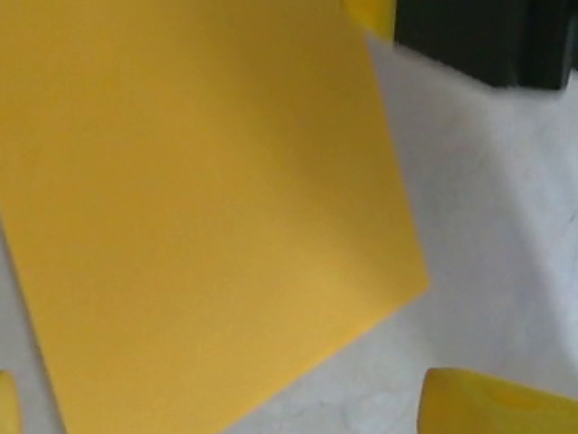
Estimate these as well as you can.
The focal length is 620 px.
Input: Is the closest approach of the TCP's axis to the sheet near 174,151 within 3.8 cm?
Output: yes
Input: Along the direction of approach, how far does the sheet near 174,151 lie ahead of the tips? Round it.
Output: 5 in
